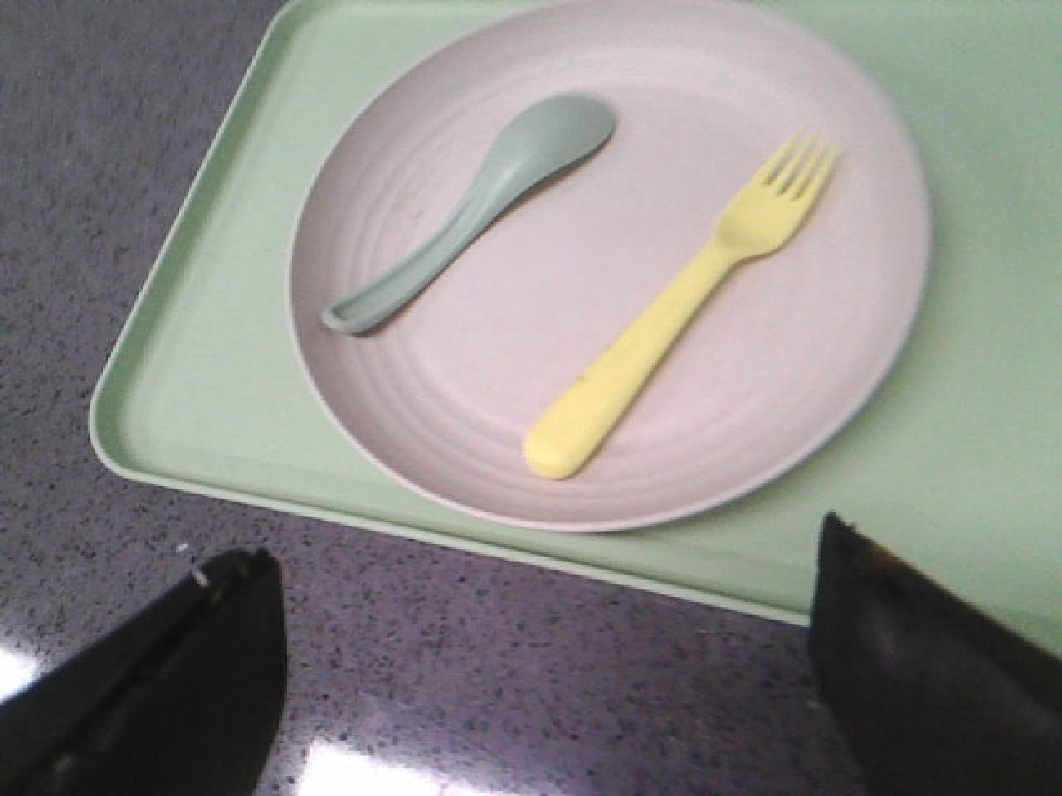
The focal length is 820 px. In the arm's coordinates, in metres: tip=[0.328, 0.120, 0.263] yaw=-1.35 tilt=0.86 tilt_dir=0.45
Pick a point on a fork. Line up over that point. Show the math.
Fork: at (772, 206)
Going straight down, the gripper lands at: (673, 703)
Gap right in the picture: about 0.052 m
Gap up in the picture: about 0.166 m
Picture right, in the arm's axes = (cos(yaw), sin(yaw)) = (cos(-1.35), sin(-1.35)) = (0.219, -0.976)
Picture up, in the arm's axes = (-sin(yaw), cos(yaw)) = (0.976, 0.219)
Move = gap right * picture right + gap up * picture up = 0.052 * (0.219, -0.976) + 0.166 * (0.976, 0.219) = (0.173, -0.014) m
New position = tip + move = (0.328, 0.120) + (0.173, -0.014) = (0.501, 0.106) m
Distance to move = sqrt(0.173^2 + (-0.014)^2) = 0.174 m
Lined up before the move (within 0.02 m)? 0.174 >= 0.02, so no
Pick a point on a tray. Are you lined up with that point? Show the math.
Tray: at (946, 468)
Going straight down, the gripper lands at: (673, 703)
Gap right in the picture: about 0.088 m
Gap up in the picture: about 0.064 m
Picture right, in the arm's axes = (cos(yaw), sin(yaw)) = (cos(-1.35), sin(-1.35)) = (0.219, -0.976)
Picture up, in the arm's axes = (-sin(yaw), cos(yaw)) = (0.976, 0.219)
Move = gap right * picture right + gap up * picture up = 0.088 * (0.219, -0.976) + 0.064 * (0.976, 0.219) = (0.082, -0.072) m
New position = tip + move = (0.328, 0.120) + (0.082, -0.072) = (0.410, 0.048) m
Distance to move = sqrt(0.082^2 + (-0.072)^2) = 0.109 m
Lined up (within 0.02 m)? 0.109 >= 0.02, so no
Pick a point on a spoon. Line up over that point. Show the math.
Spoon: at (561, 128)
Going straight down, the gripper lands at: (673, 703)
Gap right in the picture: about -0.021 m
Gap up in the picture: about 0.206 m
Picture right, in the arm's axes = (cos(yaw), sin(yaw)) = (cos(-1.35), sin(-1.35)) = (0.219, -0.976)
Picture up, in the arm's axes = (-sin(yaw), cos(yaw)) = (0.976, 0.219)
Move = gap right * picture right + gap up * picture up = -0.021 * (0.219, -0.976) + 0.206 * (0.976, 0.219) = (0.196, 0.066) m
New position = tip + move = (0.328, 0.120) + (0.196, 0.066) = (0.524, 0.186) m
Distance to move = sqrt(0.196^2 + 0.066^2) = 0.207 m
Lined up before the move (within 0.02 m)? 0.207 >= 0.02, so no
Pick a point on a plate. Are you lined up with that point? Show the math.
Plate: at (709, 83)
Going straight down, the gripper lands at: (673, 703)
Gap right in the picture: about 0.036 m
Gap up in the picture: about 0.226 m
Picture right, in the arm's axes = (cos(yaw), sin(yaw)) = (cos(-1.35), sin(-1.35)) = (0.219, -0.976)
Picture up, in the arm's axes = (-sin(yaw), cos(yaw)) = (0.976, 0.219)
Move = gap right * picture right + gap up * picture up = 0.036 * (0.219, -0.976) + 0.226 * (0.976, 0.219) = (0.228, 0.014) m
New position = tip + move = (0.328, 0.120) + (0.228, 0.014) = (0.556, 0.134) m
Distance to move = sqrt(0.228^2 + 0.014^2) = 0.228 m
Lined up (within 0.02 m)? 0.228 >= 0.02, so no
